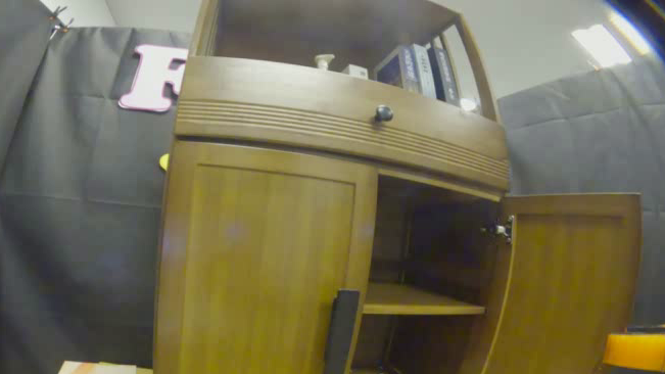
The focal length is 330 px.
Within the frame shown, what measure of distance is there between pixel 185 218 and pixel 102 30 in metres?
1.162

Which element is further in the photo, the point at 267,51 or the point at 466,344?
the point at 267,51

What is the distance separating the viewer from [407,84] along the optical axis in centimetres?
75.5

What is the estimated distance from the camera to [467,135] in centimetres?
56.8

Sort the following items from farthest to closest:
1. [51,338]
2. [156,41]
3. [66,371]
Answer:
1. [156,41]
2. [51,338]
3. [66,371]

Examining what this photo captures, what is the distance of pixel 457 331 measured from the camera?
24.13 inches

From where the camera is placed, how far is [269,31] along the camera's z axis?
2.908 feet

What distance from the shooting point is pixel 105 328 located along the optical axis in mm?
724

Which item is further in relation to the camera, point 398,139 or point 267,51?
point 267,51

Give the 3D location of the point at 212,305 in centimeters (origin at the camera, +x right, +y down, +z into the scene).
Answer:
(-15.6, 17.8, 38.7)

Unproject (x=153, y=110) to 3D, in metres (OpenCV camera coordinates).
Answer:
(-0.565, -0.321, 0.959)

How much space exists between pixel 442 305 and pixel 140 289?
2.717ft

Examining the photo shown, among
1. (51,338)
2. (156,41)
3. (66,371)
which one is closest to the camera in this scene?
(66,371)

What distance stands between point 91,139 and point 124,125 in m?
0.122

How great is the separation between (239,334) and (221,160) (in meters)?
0.275

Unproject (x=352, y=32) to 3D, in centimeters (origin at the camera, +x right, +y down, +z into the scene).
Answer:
(9.7, -51.7, 86.8)

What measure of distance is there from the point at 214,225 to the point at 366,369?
2.325ft

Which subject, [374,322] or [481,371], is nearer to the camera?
[481,371]

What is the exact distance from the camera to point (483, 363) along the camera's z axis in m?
0.498

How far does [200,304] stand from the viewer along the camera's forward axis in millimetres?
381

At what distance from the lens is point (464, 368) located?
0.543 metres

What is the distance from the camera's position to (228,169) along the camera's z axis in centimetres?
42.5

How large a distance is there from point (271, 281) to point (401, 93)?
16.11 inches
